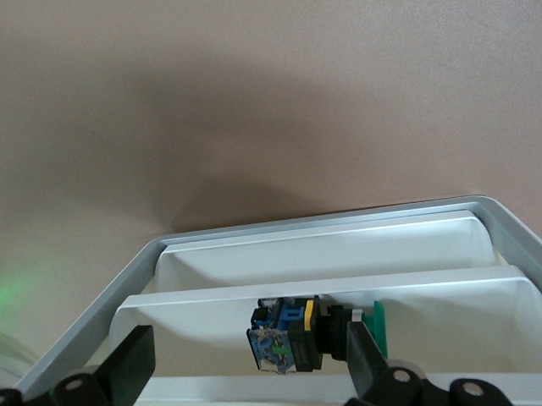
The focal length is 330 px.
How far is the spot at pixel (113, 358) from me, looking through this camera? 0.119 metres
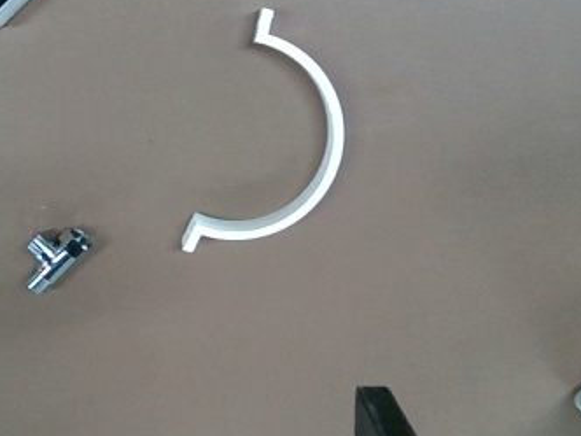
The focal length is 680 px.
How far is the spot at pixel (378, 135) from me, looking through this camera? 0.544 metres
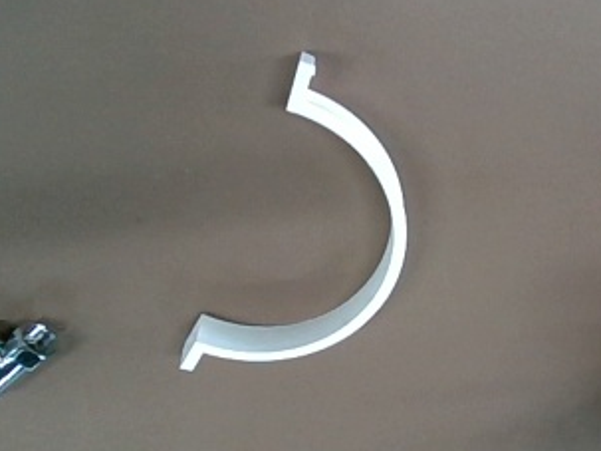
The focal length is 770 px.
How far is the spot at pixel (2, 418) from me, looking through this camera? 0.501 metres
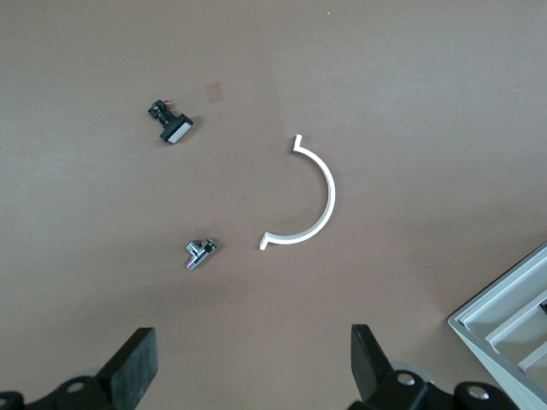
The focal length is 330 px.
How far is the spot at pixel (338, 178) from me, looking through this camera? 0.548 metres
